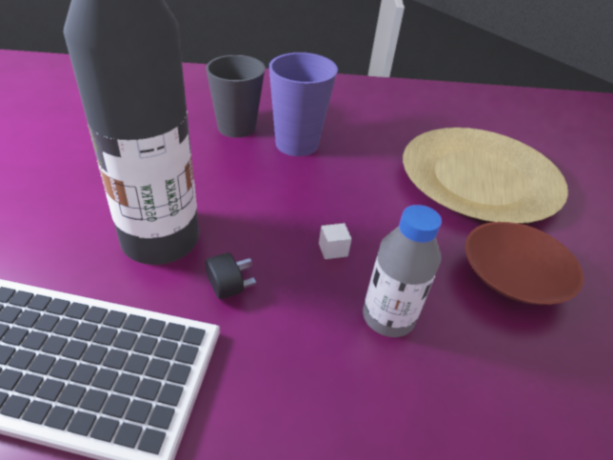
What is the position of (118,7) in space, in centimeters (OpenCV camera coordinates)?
(-13.4, -15.8, 32.8)

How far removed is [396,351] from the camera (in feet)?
1.458

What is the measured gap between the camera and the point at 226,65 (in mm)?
664

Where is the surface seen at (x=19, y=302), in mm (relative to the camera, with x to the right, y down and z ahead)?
(-267, 68, 424)

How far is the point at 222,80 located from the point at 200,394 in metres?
0.394

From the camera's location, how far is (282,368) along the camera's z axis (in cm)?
42.1

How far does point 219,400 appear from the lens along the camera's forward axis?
393 millimetres

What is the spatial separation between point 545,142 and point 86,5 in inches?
25.48

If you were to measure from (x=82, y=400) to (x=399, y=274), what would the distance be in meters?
0.275

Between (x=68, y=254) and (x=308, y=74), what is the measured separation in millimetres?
382

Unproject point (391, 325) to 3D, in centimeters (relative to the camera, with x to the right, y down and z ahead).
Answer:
(7.7, 8.7, 44.3)

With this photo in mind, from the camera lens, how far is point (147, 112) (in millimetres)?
375

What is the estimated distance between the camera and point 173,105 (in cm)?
39.1

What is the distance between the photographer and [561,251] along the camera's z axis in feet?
1.738

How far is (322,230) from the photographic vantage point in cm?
51.7

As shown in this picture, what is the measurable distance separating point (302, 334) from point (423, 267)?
0.131m

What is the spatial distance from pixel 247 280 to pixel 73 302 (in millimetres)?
166

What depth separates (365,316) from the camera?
46.4 centimetres
